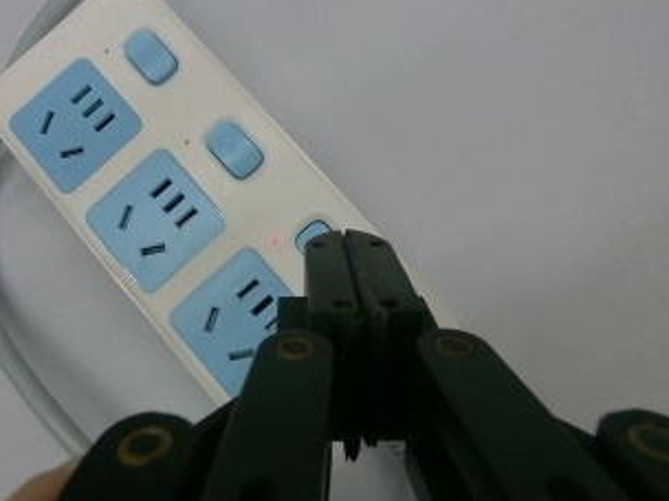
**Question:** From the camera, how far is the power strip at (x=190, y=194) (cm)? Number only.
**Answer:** 15

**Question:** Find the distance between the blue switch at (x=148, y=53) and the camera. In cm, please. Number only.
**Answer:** 15

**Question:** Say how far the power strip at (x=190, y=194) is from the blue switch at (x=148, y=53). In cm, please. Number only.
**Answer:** 5

